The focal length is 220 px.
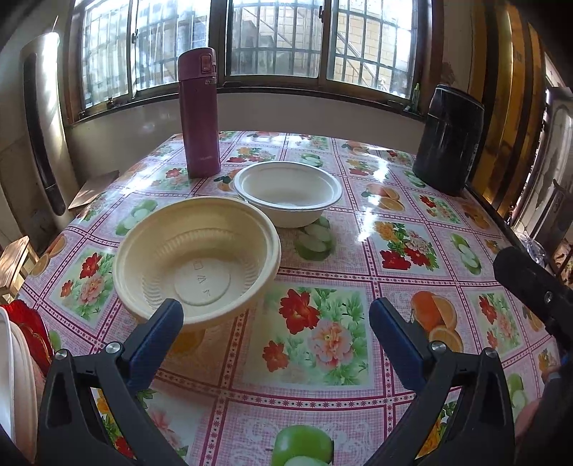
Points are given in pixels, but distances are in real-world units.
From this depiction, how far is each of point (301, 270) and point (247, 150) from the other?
35.3 cm

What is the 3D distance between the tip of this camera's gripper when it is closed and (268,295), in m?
0.064

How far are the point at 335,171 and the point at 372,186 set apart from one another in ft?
0.262

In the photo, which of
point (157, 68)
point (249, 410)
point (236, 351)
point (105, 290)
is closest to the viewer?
point (249, 410)

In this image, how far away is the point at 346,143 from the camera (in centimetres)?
54.6

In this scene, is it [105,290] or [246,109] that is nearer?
[105,290]

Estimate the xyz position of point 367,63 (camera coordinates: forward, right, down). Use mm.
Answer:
(1012, 595, -1104)

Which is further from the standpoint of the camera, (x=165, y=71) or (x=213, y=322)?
(x=165, y=71)

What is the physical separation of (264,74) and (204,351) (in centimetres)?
147.6

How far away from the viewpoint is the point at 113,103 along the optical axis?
3.453 ft

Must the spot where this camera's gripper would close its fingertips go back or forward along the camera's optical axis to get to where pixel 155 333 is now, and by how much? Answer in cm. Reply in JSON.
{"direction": "back", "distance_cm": 5.5}

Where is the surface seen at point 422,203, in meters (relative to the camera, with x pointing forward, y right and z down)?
(0.343, 0.275, -0.059)

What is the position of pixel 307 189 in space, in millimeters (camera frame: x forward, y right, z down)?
(300, 45, -64)

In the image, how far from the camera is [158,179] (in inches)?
14.21

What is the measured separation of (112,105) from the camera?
1.045m

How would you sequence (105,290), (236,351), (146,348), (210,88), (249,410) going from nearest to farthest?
(146,348), (249,410), (236,351), (105,290), (210,88)

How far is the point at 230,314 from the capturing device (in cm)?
12.7

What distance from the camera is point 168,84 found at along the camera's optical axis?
3.468ft

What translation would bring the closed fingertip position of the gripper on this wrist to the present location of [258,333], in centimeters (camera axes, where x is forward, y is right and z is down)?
(3.3, -1.3, 4.3)

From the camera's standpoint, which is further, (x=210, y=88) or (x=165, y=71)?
(x=165, y=71)

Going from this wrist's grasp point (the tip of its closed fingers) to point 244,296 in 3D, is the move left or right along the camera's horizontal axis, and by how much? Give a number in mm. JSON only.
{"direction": "left", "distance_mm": 19}

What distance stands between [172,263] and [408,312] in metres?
0.240

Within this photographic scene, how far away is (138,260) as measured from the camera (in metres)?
0.177

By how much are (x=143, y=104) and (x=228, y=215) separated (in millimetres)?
1389

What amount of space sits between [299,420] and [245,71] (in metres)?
1.538

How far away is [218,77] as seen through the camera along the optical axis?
105.4 centimetres

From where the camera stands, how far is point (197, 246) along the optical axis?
224 mm
